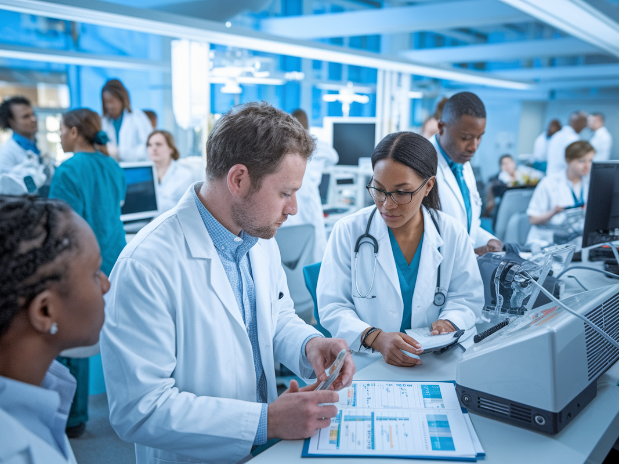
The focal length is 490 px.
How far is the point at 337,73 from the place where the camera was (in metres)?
9.25

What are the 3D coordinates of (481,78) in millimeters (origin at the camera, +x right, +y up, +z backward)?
(2371, 2121, -6777)

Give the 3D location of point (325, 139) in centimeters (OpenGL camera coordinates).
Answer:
(18, 107, -566)

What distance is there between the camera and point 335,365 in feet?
3.86

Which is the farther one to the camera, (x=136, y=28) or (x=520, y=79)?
(x=520, y=79)

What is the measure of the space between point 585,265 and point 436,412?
1693 millimetres

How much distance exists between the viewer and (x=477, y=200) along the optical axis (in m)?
2.68

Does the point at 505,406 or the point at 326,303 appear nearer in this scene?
the point at 505,406

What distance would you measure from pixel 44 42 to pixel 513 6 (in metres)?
5.29

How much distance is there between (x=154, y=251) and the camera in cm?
114

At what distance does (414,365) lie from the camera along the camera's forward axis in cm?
141

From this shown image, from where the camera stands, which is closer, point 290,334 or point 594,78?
point 290,334

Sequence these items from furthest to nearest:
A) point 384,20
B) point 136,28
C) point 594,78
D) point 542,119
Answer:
point 542,119
point 594,78
point 384,20
point 136,28

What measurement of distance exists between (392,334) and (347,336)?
0.16m

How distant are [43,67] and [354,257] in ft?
19.0

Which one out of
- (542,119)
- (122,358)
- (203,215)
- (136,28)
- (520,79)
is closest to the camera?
(122,358)

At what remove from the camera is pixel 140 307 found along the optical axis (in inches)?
42.6

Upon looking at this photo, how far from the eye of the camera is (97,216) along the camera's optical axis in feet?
8.57

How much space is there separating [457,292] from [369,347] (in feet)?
1.47

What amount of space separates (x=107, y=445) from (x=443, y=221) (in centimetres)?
184

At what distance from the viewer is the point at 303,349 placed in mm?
1371

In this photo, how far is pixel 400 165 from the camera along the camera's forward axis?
5.36ft

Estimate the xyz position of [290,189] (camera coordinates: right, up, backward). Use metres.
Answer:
(-0.05, 0.11, -1.25)
